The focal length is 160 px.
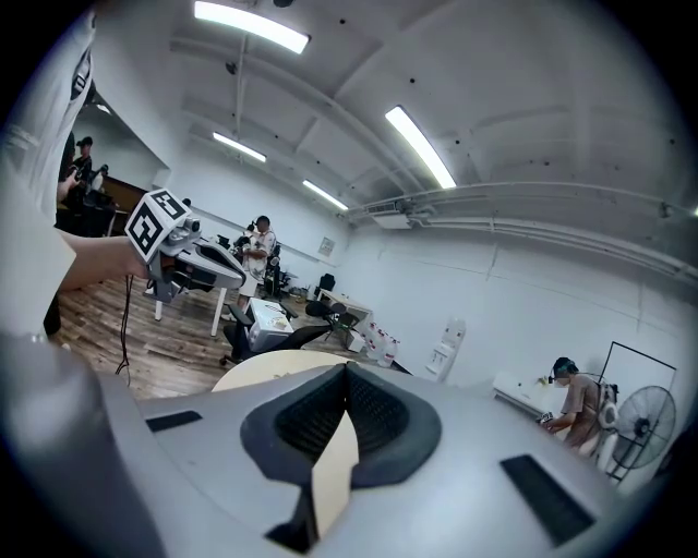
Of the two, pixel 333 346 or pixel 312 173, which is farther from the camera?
pixel 312 173

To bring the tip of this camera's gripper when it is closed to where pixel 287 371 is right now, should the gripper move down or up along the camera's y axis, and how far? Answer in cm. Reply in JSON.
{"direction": "down", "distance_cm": 34.1}

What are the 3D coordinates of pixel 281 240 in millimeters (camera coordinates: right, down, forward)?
(-1771, -1133, 4201)

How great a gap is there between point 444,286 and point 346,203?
2.956 m

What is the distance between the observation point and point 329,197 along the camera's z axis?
331.2 centimetres

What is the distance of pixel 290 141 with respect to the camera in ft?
8.546

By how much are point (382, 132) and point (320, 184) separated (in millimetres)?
1945

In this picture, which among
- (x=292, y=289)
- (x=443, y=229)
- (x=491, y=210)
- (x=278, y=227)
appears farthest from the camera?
(x=292, y=289)

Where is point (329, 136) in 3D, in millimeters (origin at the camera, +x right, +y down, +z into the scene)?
(-308, -2545, 2318)

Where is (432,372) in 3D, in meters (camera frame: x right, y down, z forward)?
(1.258, 1.336, 2.109)

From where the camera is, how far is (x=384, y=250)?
13.171 ft

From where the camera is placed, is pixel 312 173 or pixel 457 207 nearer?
pixel 457 207

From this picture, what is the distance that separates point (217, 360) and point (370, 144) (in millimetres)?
3505

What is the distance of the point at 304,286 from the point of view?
490.9cm

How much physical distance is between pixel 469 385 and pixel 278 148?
5316 millimetres

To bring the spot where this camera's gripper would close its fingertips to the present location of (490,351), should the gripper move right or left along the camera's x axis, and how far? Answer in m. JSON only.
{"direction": "right", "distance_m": 1.979}

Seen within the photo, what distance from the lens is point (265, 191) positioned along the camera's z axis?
366.1cm

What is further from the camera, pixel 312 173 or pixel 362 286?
pixel 362 286

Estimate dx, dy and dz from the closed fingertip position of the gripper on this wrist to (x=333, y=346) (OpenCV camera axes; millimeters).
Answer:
(-250, 1089, 2720)

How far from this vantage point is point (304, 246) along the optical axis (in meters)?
4.588

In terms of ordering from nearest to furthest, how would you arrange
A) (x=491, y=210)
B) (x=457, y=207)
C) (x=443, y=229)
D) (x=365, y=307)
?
(x=491, y=210), (x=457, y=207), (x=443, y=229), (x=365, y=307)

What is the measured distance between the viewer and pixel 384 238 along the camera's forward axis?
4150 millimetres

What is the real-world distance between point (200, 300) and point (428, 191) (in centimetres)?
385.4

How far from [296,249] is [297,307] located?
64.55 inches

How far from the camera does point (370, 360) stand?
2.827m

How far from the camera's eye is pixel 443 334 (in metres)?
2.258

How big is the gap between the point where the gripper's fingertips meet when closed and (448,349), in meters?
2.619
